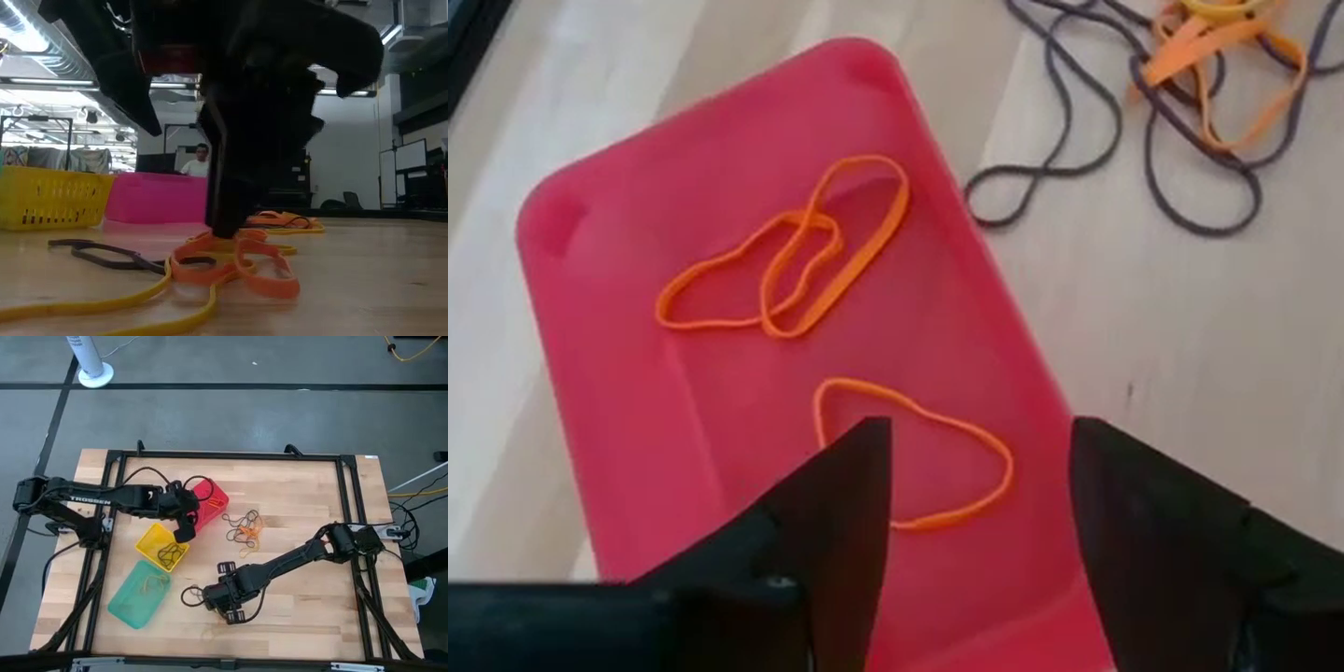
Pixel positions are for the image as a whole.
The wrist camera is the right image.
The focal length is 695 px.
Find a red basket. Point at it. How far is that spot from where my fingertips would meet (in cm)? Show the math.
Where the fingertips would meet: pixel (986, 450), depth ≈ 11.0 cm
Red basket: pixel (770, 366), depth ≈ 25.0 cm
Forward = object depth − fingertip depth = 25.0 − 11.0 = 14.0 cm
Right of the fingertips ≈ -6.5 cm
Down from the fingertips ≈ -0.5 cm
Total distance = √(forward² + right² + down²) = √(14.0² + (-6.5)² + (-0.5)²) = 15.4 cm
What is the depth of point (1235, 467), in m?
0.217
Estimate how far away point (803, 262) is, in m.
0.258
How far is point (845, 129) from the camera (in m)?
0.237
